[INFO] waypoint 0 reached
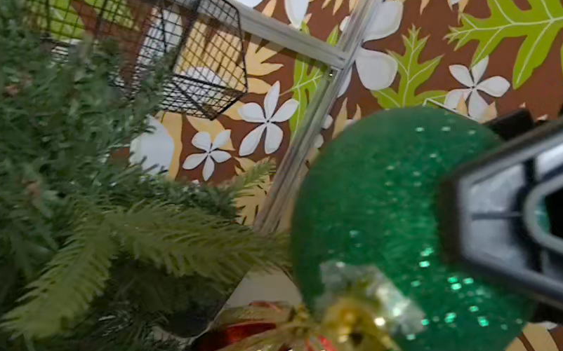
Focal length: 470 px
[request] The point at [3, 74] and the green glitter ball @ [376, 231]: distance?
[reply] 16.2 centimetres
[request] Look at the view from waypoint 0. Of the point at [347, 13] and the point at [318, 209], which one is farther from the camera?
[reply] the point at [347, 13]
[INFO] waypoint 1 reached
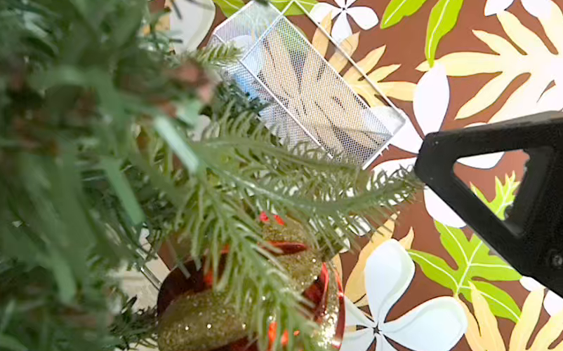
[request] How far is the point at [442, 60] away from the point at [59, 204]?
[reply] 71.3 centimetres
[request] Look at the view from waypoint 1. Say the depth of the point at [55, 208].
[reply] 6.7 centimetres
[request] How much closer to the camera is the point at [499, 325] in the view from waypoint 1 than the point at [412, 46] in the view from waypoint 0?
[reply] 11.8 centimetres
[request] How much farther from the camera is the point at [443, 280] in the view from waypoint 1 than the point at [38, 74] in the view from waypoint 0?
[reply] 52.4 centimetres
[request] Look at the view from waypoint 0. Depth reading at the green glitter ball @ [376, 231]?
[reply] 8.5 centimetres
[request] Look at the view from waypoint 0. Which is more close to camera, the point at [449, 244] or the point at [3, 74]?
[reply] the point at [449, 244]
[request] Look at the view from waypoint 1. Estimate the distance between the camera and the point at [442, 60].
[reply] 70.2 centimetres
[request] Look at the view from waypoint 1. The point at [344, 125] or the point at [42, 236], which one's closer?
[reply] the point at [42, 236]
